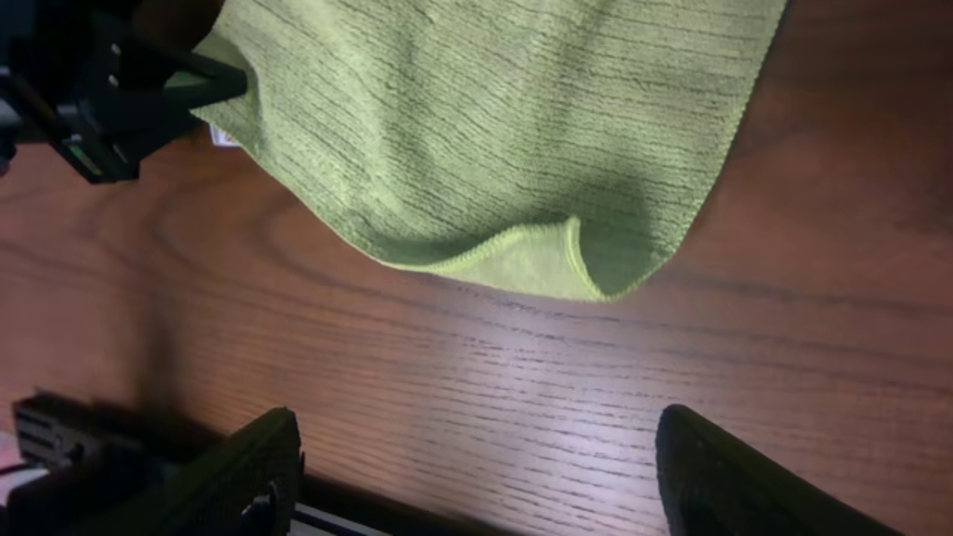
[INFO] the cloth at (498, 133) distance (gripper tips) (cm): 16.3
